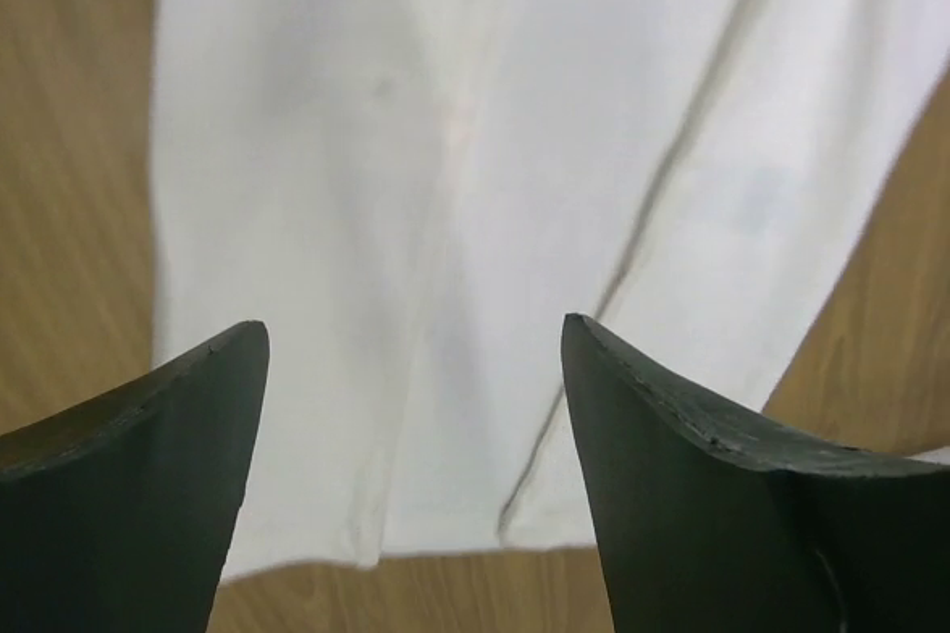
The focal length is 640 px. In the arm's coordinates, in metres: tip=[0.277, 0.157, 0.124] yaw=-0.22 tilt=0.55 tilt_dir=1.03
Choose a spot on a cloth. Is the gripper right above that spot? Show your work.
Cloth: pixel (477, 99)
Where the gripper would land: (374, 215)
Gap right in the picture ~ 0.037 m
Gap up in the picture ~ 0.041 m
Picture right, in the arm's axes = (cos(yaw), sin(yaw)) = (cos(-0.22), sin(-0.22)) = (0.976, -0.218)
Picture up, in the arm's axes = (-sin(yaw), cos(yaw)) = (0.218, 0.976)
Move = gap right * picture right + gap up * picture up = 0.037 * (0.976, -0.218) + 0.041 * (0.218, 0.976) = (0.045, 0.032) m
Goal = tip + move = (0.277, 0.157) + (0.045, 0.032) = (0.322, 0.189) m
Distance to move = sqrt(0.045**2 + 0.032**2) = 0.055 m
Lined up (within 0.02 m)? 0.055 >= 0.02, so no
